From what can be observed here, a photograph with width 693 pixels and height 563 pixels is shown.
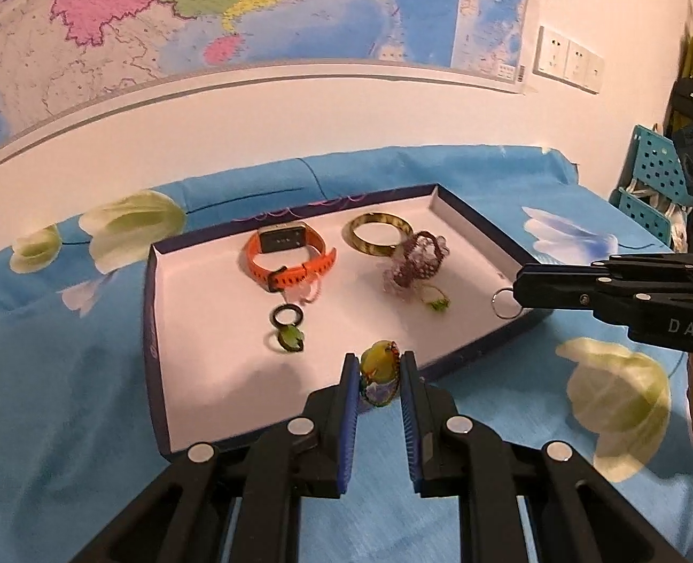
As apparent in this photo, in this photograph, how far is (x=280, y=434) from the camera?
0.077m

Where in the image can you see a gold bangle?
[376,240]

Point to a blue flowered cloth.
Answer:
[53,415]

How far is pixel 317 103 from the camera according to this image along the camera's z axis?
0.320m

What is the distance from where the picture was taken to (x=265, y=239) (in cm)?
27.4

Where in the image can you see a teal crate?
(653, 181)

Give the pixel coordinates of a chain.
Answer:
(378, 362)

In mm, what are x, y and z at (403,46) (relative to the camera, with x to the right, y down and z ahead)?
(59, -272, 305)

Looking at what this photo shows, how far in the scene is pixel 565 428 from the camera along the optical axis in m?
0.164

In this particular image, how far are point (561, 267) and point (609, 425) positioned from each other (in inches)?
5.13

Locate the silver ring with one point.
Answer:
(503, 303)

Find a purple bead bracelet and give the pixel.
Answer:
[415, 260]

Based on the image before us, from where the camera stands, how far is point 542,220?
359 mm

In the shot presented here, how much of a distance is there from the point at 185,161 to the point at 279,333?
22.0cm

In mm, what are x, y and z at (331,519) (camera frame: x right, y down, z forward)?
(-11, 119, 133)

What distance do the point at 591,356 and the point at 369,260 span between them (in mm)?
207

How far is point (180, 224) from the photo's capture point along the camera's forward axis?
0.313m

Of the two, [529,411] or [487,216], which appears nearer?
[529,411]

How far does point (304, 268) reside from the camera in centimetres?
24.5

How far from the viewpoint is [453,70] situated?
34.7 cm

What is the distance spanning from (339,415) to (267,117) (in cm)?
31.6

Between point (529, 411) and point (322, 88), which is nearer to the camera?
point (529, 411)
